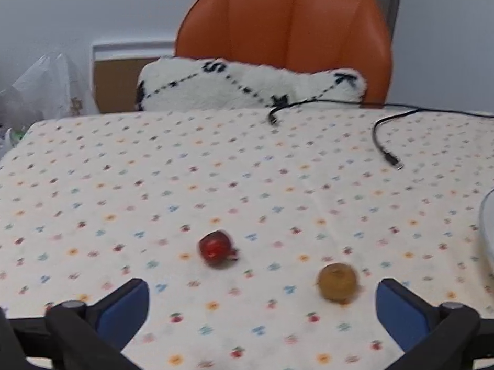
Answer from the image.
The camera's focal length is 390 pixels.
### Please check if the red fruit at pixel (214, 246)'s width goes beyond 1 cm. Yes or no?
yes

